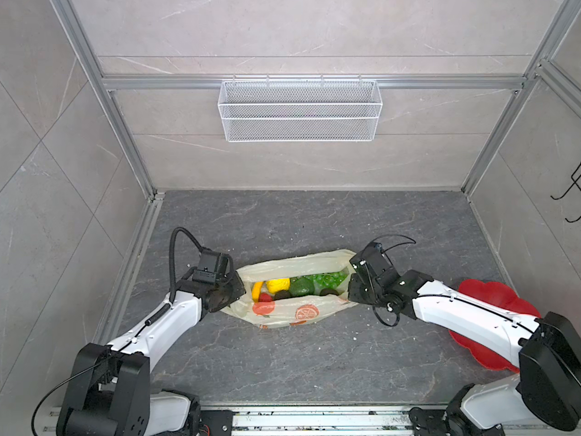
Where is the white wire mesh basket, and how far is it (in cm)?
(245, 114), 90.3 cm
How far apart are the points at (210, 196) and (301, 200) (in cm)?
33.5
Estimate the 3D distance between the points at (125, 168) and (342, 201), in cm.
74.8
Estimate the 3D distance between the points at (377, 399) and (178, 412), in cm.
45.4
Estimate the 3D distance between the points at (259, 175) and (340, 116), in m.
0.428
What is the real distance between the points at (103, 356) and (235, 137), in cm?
67.8
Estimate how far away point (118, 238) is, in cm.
105.3
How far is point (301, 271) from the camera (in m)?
0.875
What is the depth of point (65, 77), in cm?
83.1
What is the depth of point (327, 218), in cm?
115.4
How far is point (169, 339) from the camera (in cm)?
53.3
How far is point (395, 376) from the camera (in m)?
0.825
